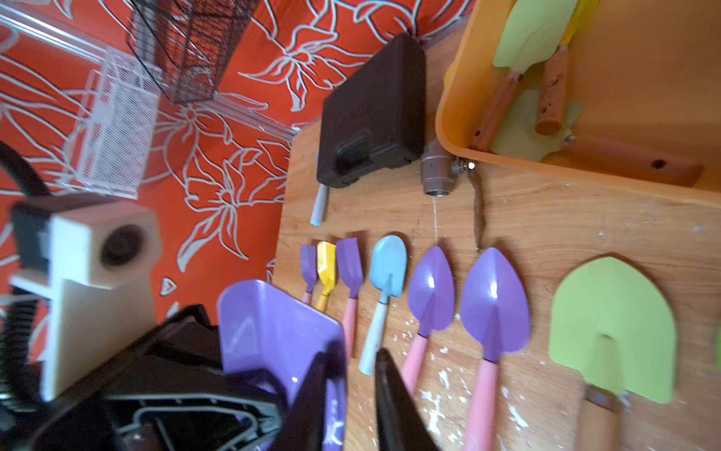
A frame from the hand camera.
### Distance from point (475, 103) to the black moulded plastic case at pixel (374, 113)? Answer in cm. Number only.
15.2

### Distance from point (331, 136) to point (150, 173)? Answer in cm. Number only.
48.9

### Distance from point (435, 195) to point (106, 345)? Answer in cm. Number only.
34.5

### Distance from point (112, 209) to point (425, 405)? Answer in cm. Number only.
37.3

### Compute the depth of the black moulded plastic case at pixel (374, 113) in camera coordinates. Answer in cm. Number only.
40.8

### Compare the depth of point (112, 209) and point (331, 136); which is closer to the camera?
point (112, 209)

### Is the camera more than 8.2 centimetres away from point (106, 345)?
Yes

